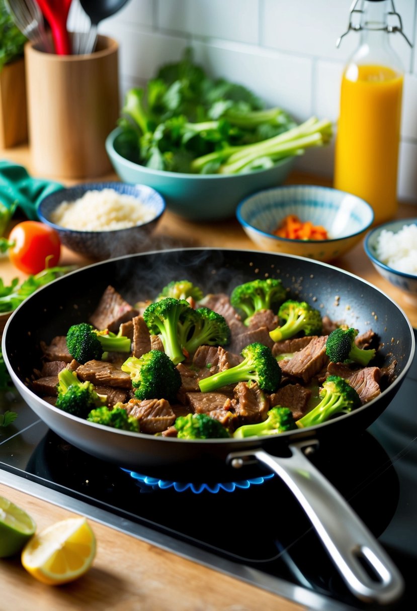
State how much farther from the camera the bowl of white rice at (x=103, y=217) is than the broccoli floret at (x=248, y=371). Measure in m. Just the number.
0.24
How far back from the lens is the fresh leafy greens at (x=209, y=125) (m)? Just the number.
1.31
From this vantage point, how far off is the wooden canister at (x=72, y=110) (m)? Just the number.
1.38
